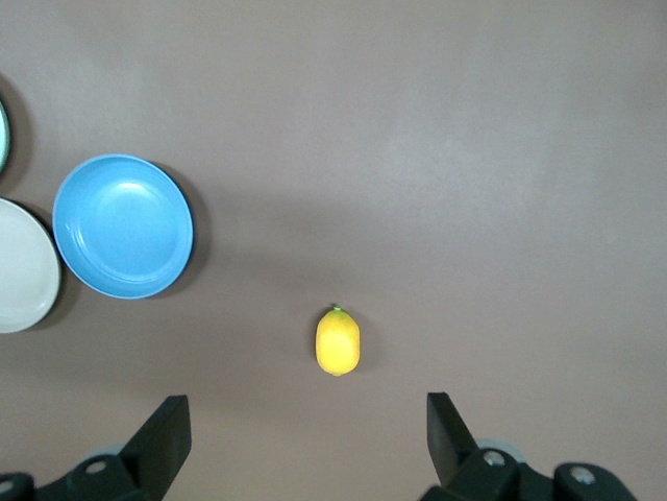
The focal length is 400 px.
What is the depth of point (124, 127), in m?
0.547
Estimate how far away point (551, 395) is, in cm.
56.1
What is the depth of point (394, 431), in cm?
58.8
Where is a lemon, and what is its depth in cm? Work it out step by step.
Pixel: (337, 339)
Edge pixels: (338, 307), (338, 375)
Size in pixels = 375 - 307 = 68 px
Physical size ≈ 8.7 cm
Depth = focal length × physical size / size in pixels = 400 × 8.7 / 68 = 51.2 cm
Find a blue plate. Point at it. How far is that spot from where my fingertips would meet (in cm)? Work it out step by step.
Where the fingertips would meet: pixel (309, 399), depth ≈ 16.4 cm
Blue plate: pixel (121, 213), depth ≈ 55.7 cm
Forward = object depth - fingertip depth = 55.7 - 16.4 = 39.3 cm
Right of the fingertips ≈ -28.7 cm
Down from the fingertips ≈ -11.4 cm
Total distance = √(forward² + right² + down²) = √(39.3² + (-28.7)² + (-11.4)²) = 50.0 cm
